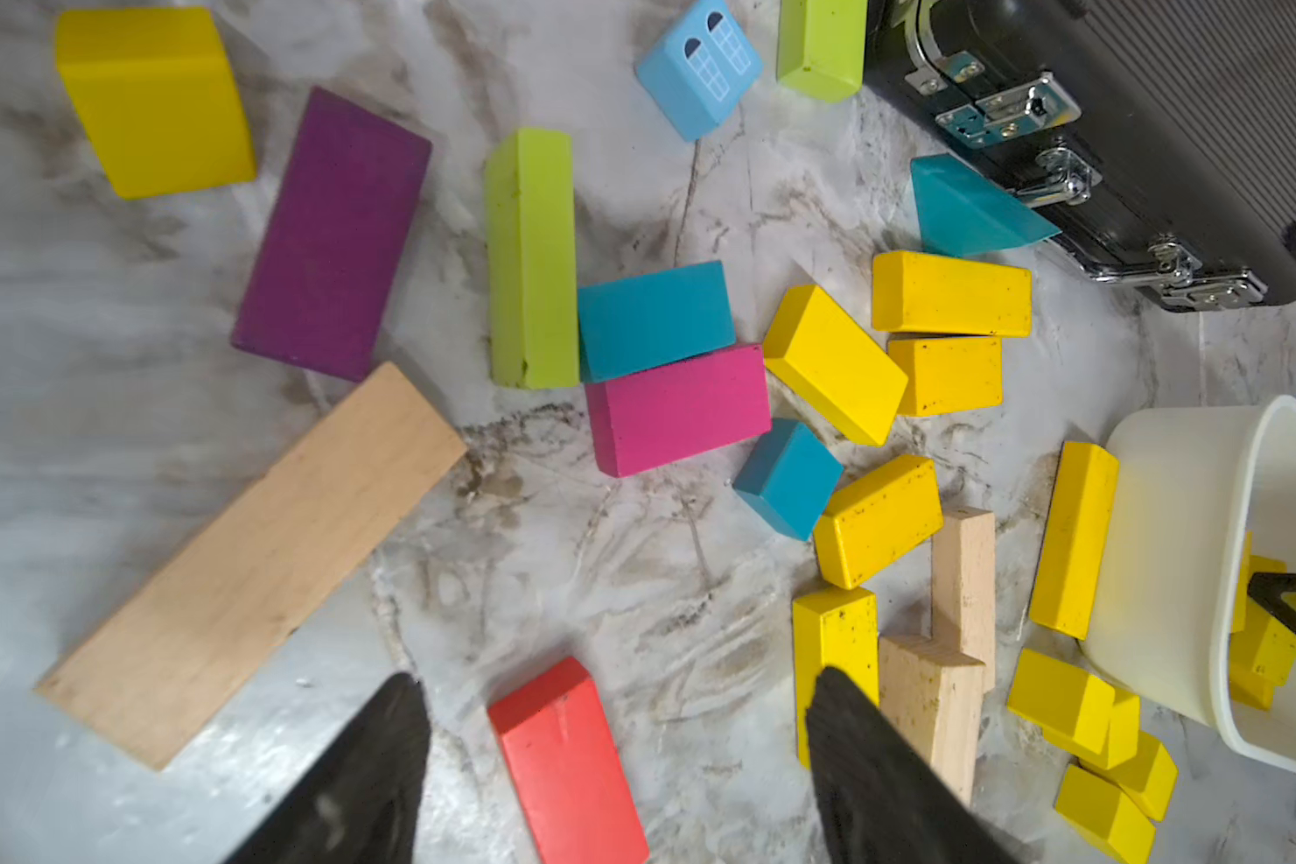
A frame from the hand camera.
Name the side of the purple wooden cube at 311,313 where the pink block at 672,412 isn't, left or right.
Options: left | right
Answer:
left
Which is horizontally closer to the image's left edge, the purple wooden cube at 311,313 or the red block at 550,719?
Options: the purple wooden cube | the red block
Answer:
the purple wooden cube
If a scanner read this picture from top to bottom, which of the red block at 550,719 or the pink block at 672,412 would get scanned first?
Options: the red block | the pink block
Answer:
the pink block
If objects in the photo were listed from top to bottom, which of the pink block at 672,412 or the red block at 550,719 would come later?
Options: the pink block | the red block
Answer:
the red block
